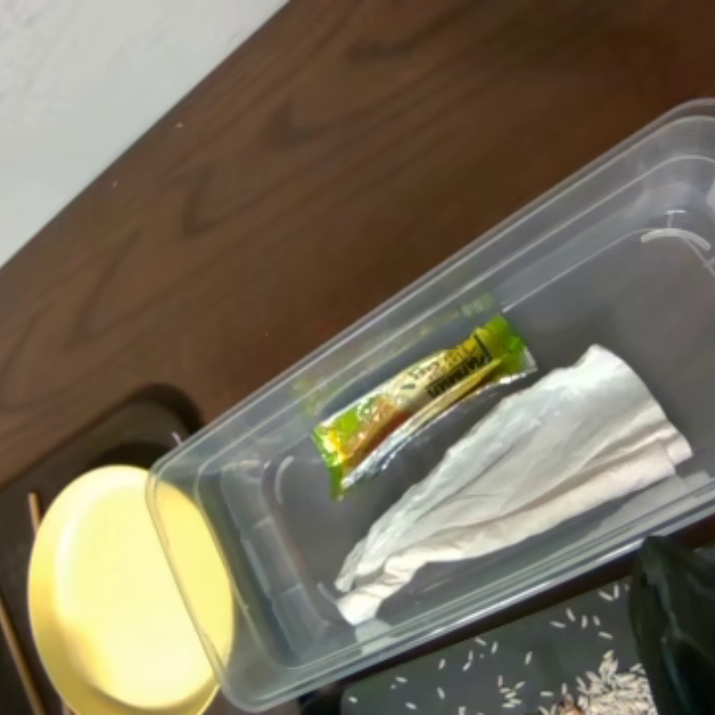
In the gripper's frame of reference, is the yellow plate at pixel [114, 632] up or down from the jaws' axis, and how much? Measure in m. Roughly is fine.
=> 0.31 metres down
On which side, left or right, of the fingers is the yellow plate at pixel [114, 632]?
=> Left
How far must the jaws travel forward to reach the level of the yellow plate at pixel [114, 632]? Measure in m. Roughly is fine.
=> 0.27 metres
